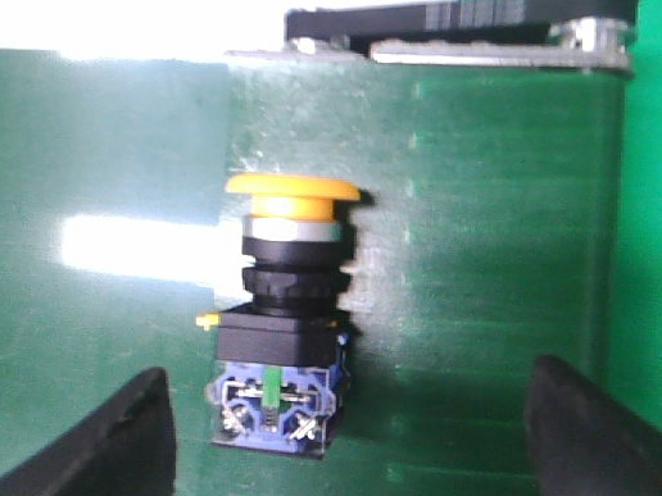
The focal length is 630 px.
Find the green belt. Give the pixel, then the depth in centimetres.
479,278, 19.8 cm

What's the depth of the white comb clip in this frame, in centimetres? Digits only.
Not in view.

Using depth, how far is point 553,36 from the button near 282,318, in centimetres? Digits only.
12.5

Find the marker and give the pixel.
Not in view.

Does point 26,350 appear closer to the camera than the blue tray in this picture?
Not found.

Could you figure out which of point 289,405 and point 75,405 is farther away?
point 75,405

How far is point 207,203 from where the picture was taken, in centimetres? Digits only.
21.2

